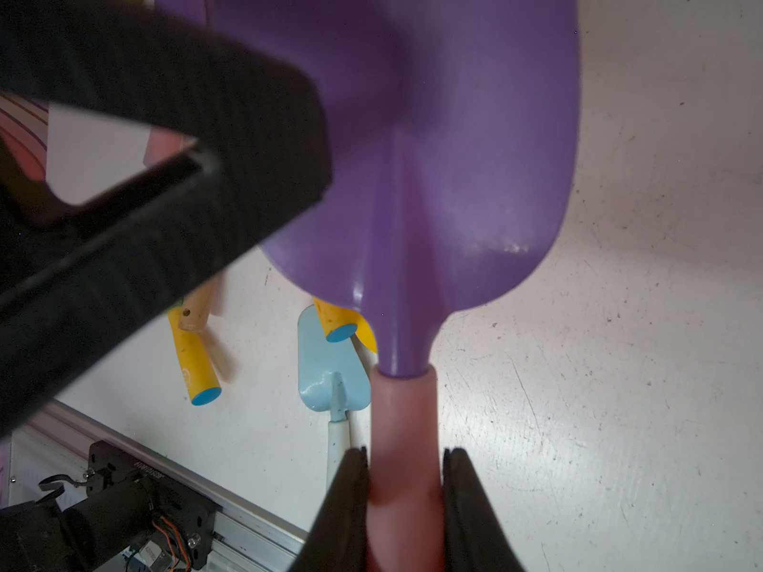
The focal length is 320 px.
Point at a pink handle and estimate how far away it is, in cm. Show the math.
Pixel: (406, 495)
Endpoints: (369, 469), (439, 469)
Size in pixels = 439 - 369 = 70 px
Real size ≈ 1.8 cm
Distance = focal length * real size / size in pixels = 320 * 1.8 / 70 = 8.2 cm
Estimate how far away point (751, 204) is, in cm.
19.3
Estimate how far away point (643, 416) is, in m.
0.21
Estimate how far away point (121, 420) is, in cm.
38.4
